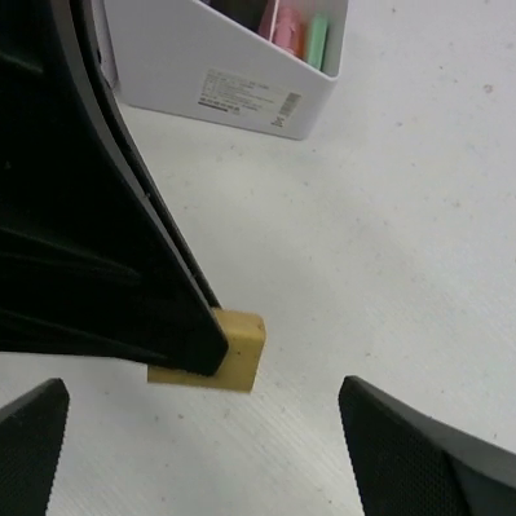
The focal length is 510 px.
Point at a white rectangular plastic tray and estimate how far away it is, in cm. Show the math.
Position in the image: (172, 67)
Edges: (117, 70), (339, 70)
Size in the image = 339 - 117 = 222 px
Real size ≈ 14.5 cm
Depth = focal length * real size / size in the image = 510 * 14.5 / 222 = 33.3 cm
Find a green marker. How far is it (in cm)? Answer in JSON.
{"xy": [317, 36], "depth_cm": 34.3}
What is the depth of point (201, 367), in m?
0.140
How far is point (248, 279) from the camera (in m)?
0.354
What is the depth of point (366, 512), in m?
0.128
